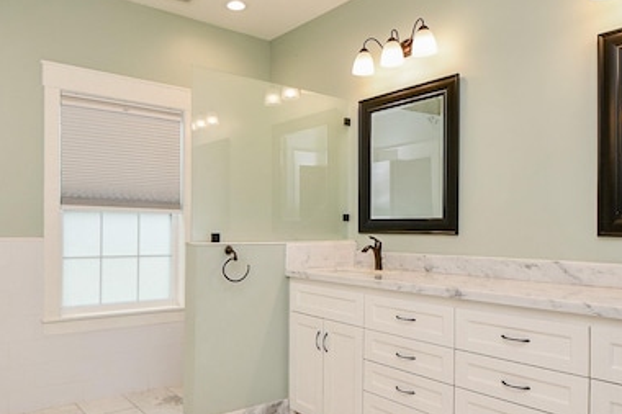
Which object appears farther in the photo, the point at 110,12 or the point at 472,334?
the point at 110,12

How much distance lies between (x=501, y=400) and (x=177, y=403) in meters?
2.13

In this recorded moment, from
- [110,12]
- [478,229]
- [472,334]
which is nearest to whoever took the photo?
[472,334]

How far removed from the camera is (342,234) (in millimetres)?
3502

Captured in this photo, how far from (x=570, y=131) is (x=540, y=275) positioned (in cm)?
68

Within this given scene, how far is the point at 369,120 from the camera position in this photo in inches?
136

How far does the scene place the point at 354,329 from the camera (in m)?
2.63

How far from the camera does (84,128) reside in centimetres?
329

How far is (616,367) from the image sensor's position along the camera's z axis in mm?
1746

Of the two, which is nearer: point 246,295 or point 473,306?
point 473,306

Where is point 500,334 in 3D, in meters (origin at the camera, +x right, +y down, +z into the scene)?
(0.75, 0.52, 2.05)

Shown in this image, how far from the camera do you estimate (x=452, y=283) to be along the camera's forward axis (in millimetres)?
2385

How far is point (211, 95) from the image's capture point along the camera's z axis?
114 inches

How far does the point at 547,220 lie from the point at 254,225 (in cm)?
155

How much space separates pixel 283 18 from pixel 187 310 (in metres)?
2.36

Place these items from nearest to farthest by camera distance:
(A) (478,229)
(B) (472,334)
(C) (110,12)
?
(B) (472,334) < (A) (478,229) < (C) (110,12)

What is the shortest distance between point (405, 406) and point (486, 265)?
0.88 meters

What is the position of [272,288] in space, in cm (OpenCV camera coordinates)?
(-24, 51, 300)

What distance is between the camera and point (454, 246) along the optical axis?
2.92 m

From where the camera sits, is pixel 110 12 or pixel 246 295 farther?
pixel 110 12

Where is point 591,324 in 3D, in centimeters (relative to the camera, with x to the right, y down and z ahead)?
(96, 42, 181)

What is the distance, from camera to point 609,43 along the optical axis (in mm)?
2399

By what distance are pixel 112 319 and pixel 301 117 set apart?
191 cm
